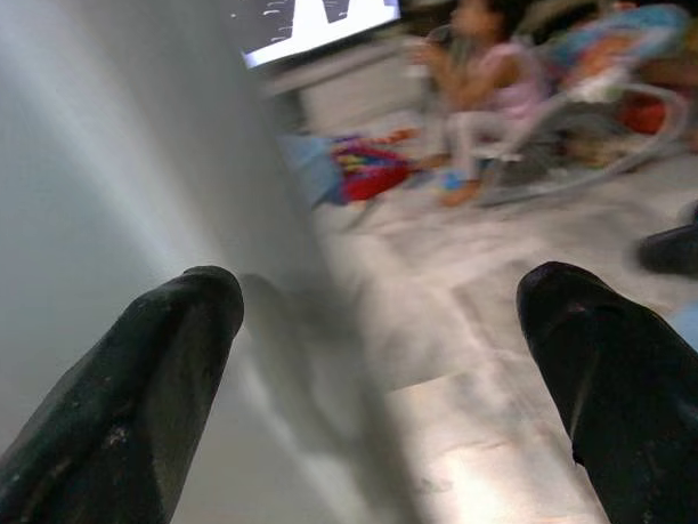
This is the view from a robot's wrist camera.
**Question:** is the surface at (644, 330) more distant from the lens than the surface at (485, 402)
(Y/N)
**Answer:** N

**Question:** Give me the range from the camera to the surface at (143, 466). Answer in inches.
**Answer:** 2.5

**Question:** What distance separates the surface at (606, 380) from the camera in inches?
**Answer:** 2.7

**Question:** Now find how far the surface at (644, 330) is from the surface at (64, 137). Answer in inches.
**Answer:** 4.6

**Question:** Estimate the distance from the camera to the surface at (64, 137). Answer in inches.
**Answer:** 3.9

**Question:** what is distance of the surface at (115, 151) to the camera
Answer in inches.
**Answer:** 4.0

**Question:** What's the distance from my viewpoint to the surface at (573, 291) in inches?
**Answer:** 3.3

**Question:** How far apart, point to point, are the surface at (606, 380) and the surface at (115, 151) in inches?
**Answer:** 4.1

